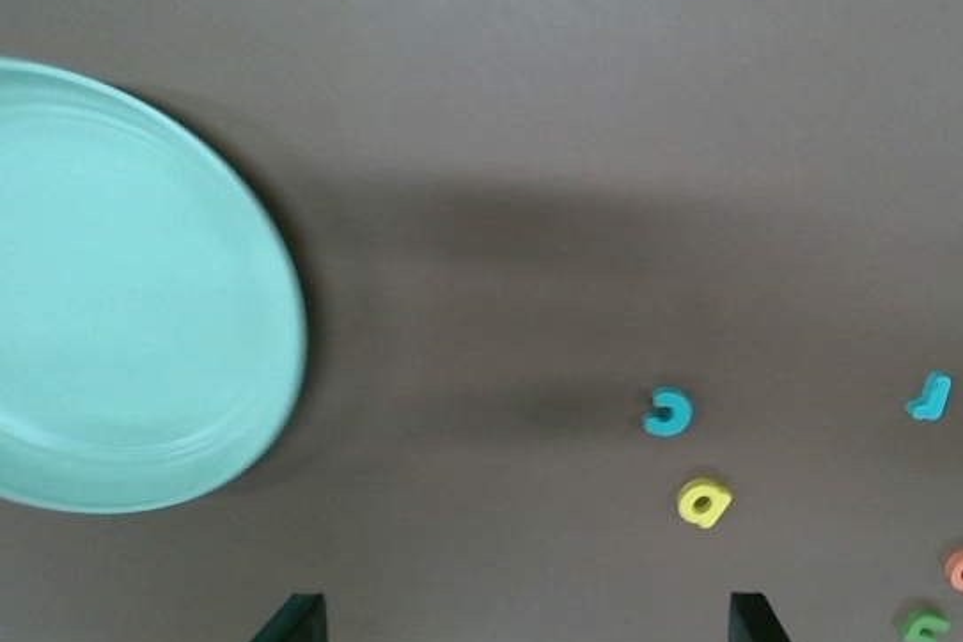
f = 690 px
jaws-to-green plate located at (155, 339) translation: 182mm left; 53mm up; 154mm forward.
